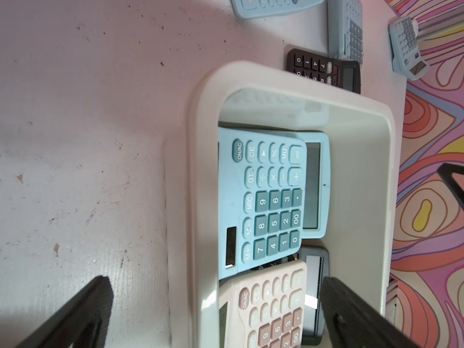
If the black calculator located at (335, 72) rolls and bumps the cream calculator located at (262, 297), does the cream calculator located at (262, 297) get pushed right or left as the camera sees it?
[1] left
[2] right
[1]
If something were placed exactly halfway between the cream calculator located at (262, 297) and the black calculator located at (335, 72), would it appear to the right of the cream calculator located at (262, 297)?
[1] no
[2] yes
[2]
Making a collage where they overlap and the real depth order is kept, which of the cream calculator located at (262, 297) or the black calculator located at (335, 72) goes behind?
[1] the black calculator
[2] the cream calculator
[1]
